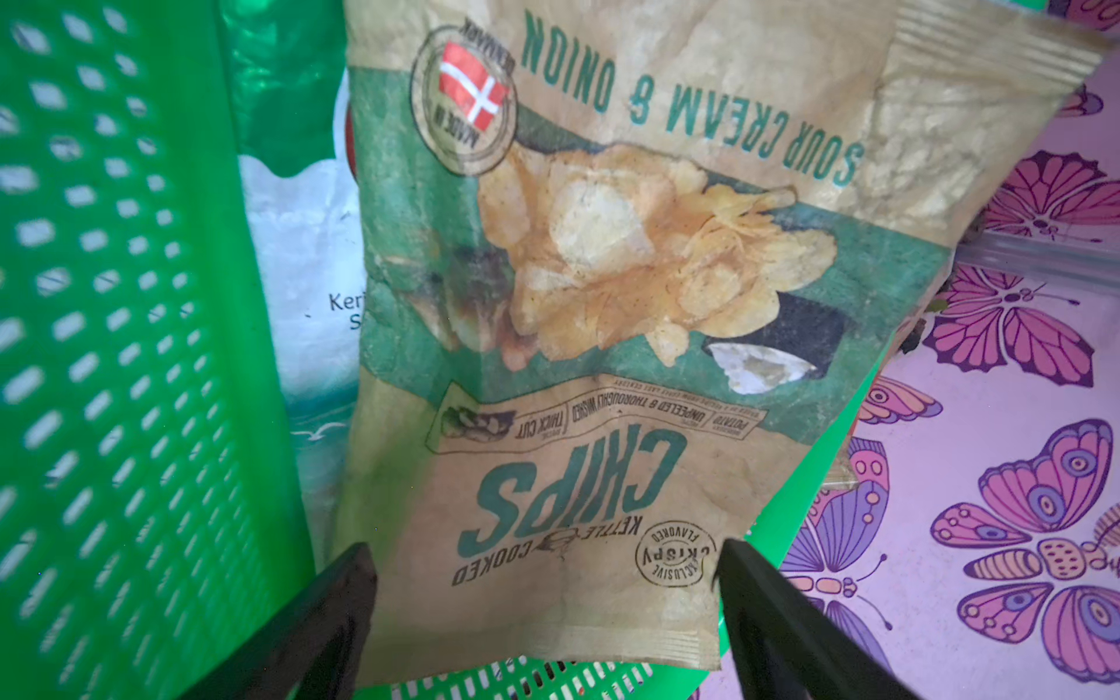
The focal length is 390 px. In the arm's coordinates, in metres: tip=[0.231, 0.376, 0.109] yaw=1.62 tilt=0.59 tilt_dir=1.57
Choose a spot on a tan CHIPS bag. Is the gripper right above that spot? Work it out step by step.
Tan CHIPS bag: pixel (674, 195)
Spot straight below the gripper: (479, 456)
Offset right in the picture ≈ 0.061 m
Offset up in the picture ≈ 0.072 m
Picture right, in the arm's axes = (cos(yaw), sin(yaw)) = (cos(1.62), sin(1.62)) = (-0.049, 0.999)
Picture up, in the arm's axes = (-sin(yaw), cos(yaw)) = (-0.999, -0.049)
Move = offset right × picture right + offset up × picture up = 0.061 × (-0.049, 0.999) + 0.072 × (-0.999, -0.049) = (-0.075, 0.057) m
Goal = tip + move = (0.231, 0.376) + (-0.075, 0.057) = (0.156, 0.433) m
Distance to move = √((-0.075)² + 0.057²) = 0.094 m
Lined up (within 0.02 m)? 0.094 ≥ 0.02, so no
